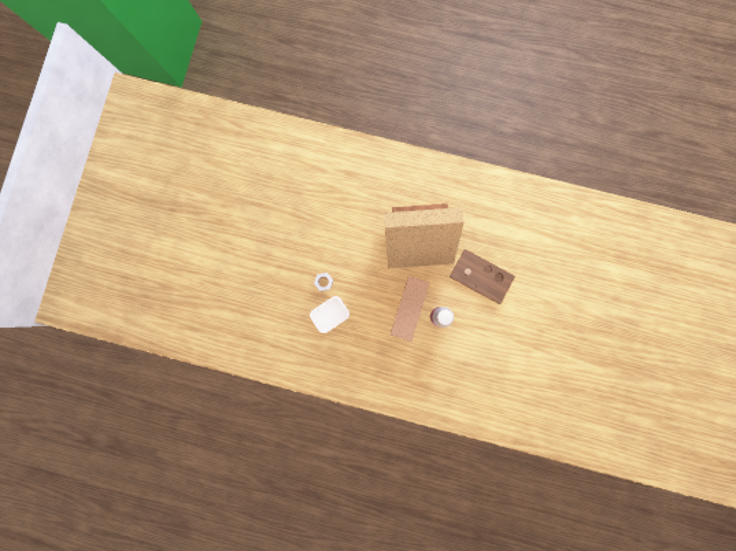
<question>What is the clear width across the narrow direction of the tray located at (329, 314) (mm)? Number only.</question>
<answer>51</answer>
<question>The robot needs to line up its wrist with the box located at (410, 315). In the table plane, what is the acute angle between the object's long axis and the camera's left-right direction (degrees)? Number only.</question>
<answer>72</answer>
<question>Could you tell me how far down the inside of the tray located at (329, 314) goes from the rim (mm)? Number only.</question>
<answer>8</answer>
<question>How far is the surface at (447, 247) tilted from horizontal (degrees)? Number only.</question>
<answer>73</answer>
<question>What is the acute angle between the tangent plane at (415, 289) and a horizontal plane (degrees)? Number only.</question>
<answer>0</answer>
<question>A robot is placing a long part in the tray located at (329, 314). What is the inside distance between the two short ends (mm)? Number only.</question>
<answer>72</answer>
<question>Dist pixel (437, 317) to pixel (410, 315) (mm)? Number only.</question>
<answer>79</answer>
